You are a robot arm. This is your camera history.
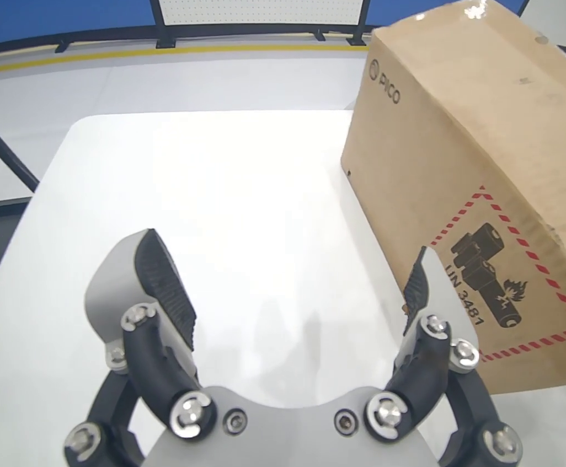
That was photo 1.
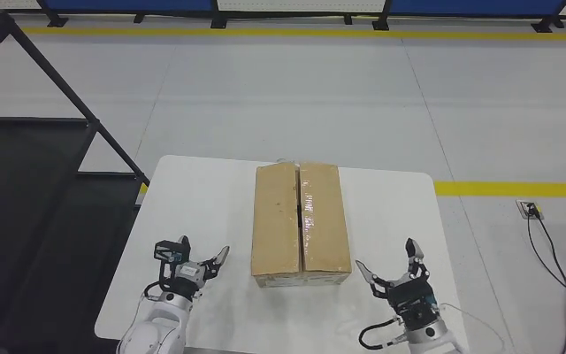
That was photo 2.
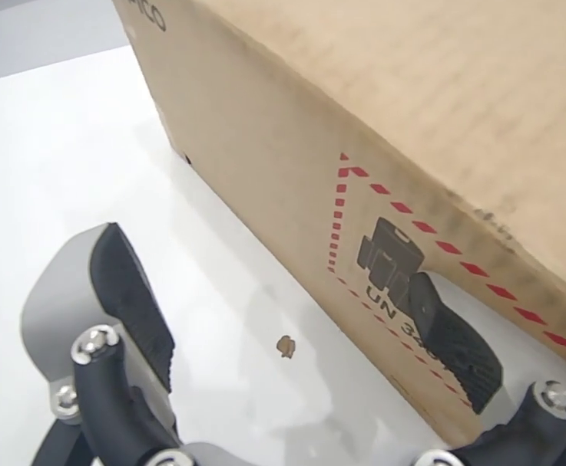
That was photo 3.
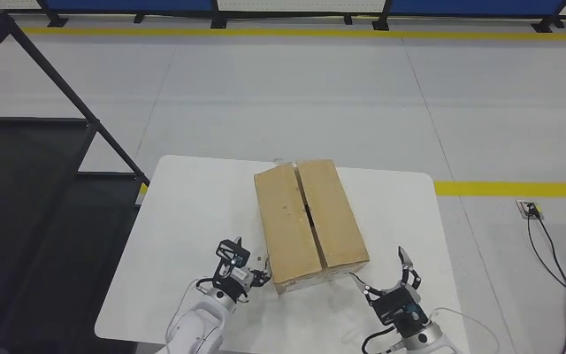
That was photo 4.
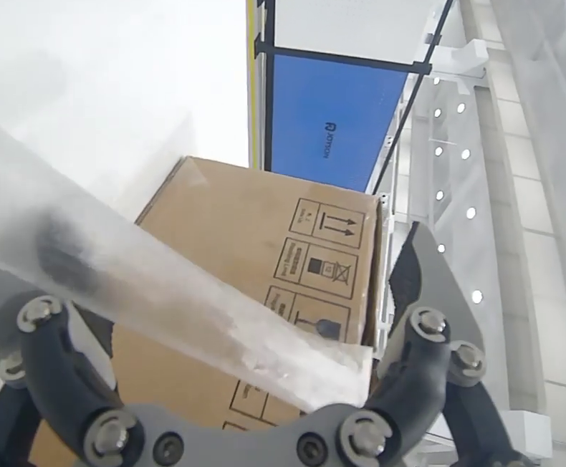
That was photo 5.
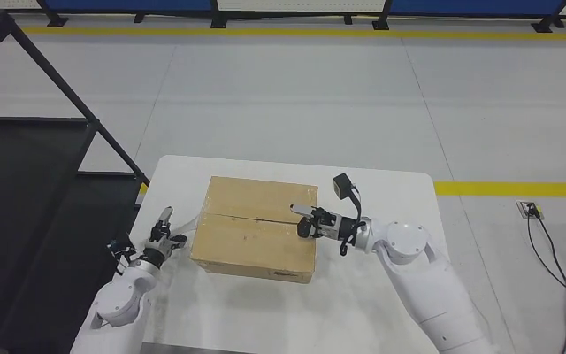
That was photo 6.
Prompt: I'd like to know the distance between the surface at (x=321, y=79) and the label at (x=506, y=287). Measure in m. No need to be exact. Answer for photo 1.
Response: 1.9

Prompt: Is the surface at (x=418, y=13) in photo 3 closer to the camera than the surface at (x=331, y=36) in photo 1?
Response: Yes.

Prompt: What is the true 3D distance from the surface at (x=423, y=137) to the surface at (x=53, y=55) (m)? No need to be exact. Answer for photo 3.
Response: 1.7

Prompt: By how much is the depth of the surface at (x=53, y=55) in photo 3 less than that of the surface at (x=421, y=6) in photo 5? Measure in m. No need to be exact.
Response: 0.5

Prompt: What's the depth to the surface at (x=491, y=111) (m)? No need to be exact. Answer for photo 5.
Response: 9.3

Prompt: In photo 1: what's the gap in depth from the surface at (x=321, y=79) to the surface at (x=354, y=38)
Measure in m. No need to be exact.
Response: 0.3

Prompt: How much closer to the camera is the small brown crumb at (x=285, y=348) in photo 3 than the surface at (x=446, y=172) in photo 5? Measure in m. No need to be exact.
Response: 9.0

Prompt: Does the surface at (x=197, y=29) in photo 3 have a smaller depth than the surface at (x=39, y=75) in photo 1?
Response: Yes.

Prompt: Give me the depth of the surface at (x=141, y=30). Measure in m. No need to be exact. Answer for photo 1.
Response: 1.8

